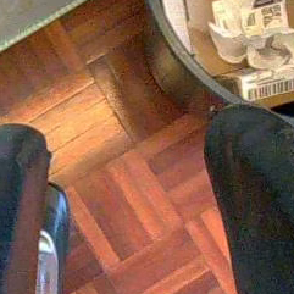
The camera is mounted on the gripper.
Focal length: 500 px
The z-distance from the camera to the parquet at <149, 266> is 0.648 m.
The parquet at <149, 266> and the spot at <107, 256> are 0.057 m apart.
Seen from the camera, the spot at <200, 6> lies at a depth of 0.485 m.
